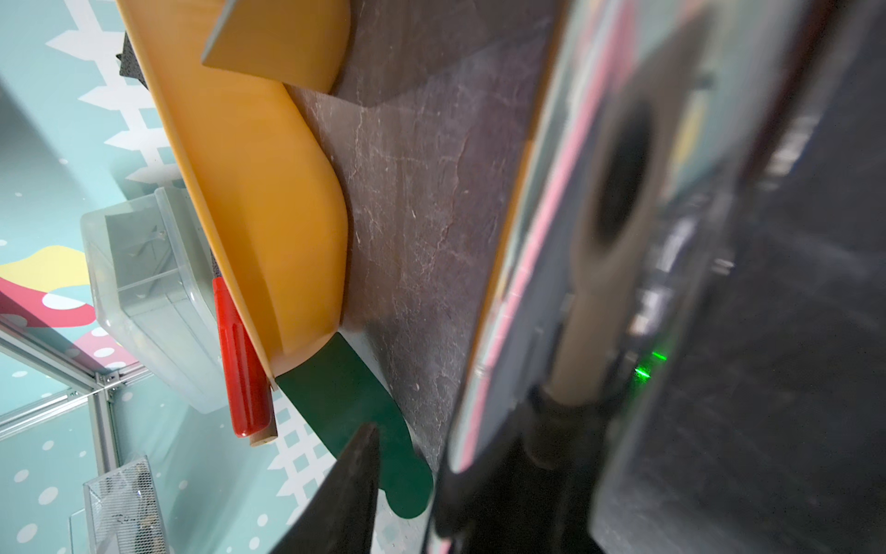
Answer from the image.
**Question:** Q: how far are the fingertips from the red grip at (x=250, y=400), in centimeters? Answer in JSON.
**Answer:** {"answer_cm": 19.2}

